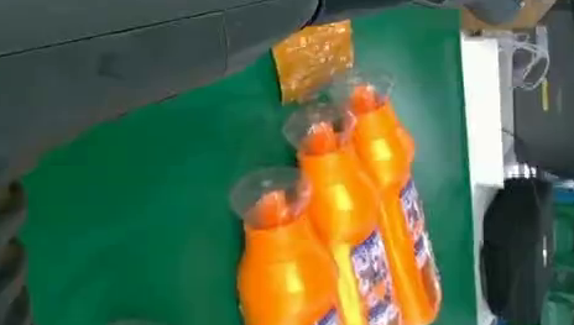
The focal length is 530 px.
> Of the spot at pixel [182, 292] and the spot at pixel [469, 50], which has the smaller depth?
spot at pixel [182, 292]
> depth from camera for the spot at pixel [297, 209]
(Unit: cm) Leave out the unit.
39.1
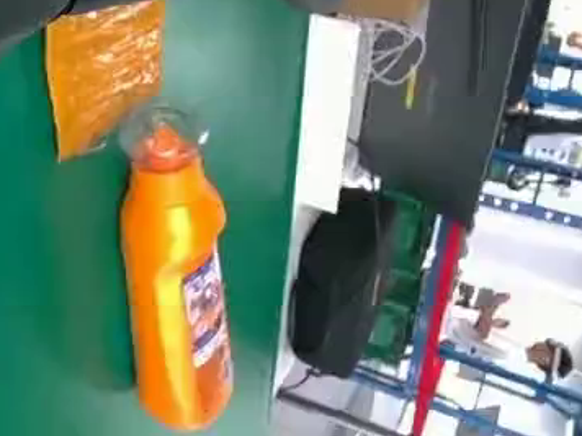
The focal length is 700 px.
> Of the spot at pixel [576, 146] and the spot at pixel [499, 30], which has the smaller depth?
spot at pixel [499, 30]
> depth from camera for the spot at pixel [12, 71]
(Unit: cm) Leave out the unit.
36.2
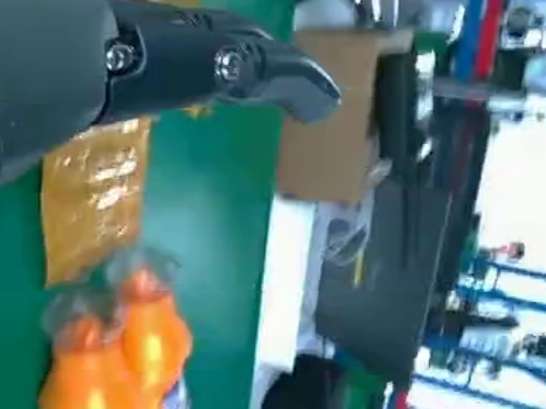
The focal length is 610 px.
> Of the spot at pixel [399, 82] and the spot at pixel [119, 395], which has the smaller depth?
spot at pixel [119, 395]
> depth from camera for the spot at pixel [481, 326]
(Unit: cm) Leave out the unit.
458.6
